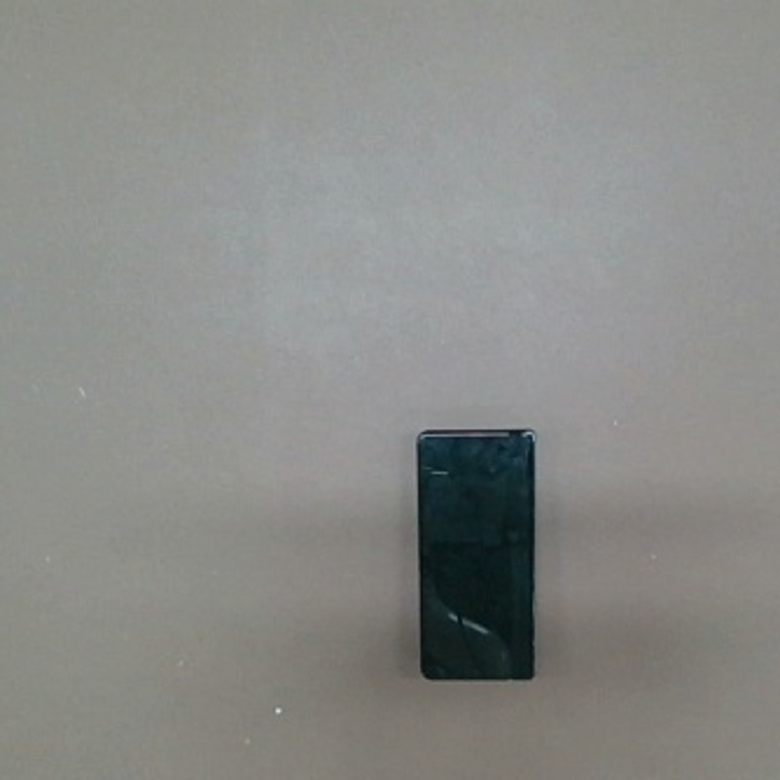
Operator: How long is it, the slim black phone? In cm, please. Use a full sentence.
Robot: Tip to tip, the slim black phone measures about 15.3 centimetres.
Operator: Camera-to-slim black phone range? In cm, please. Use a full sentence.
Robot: Looking through the camera, the slim black phone is about 55.5 centimetres away.
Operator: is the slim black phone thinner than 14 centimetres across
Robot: yep
